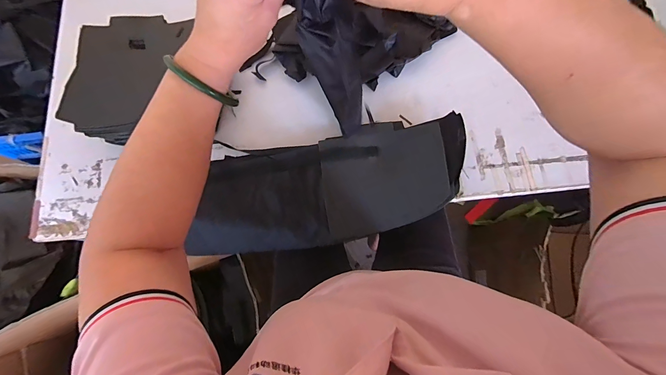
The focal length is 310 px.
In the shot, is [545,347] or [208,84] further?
[208,84]

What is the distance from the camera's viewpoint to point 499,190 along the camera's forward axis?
1.830 feet

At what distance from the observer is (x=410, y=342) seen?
260 mm

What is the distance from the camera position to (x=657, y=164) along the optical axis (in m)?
0.21

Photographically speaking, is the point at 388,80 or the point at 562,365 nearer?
the point at 562,365

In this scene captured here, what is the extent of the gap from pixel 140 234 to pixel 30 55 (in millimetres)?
899

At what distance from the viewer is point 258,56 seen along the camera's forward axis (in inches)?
24.37

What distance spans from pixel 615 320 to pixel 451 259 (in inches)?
17.05

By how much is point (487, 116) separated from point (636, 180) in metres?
0.39

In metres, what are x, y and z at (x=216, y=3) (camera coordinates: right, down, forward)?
(-0.090, -0.142, 0.237)

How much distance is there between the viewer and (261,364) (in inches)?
9.43

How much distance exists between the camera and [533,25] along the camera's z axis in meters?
0.20

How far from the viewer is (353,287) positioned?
1.317 feet

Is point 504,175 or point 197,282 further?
point 197,282

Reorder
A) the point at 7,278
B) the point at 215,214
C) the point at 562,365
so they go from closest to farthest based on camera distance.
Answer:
the point at 562,365, the point at 215,214, the point at 7,278

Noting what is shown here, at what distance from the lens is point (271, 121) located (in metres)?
0.59

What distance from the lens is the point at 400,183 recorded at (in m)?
0.55

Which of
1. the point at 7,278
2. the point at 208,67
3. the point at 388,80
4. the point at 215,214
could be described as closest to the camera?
the point at 208,67

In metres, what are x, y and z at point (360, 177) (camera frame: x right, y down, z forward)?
(0.050, -0.018, 0.553)

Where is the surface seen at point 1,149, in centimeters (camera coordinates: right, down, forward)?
(-84.8, -9.8, 78.2)

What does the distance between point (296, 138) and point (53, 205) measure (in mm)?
464

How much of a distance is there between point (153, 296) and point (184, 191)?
9.9 cm

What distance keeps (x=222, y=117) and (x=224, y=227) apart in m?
0.21
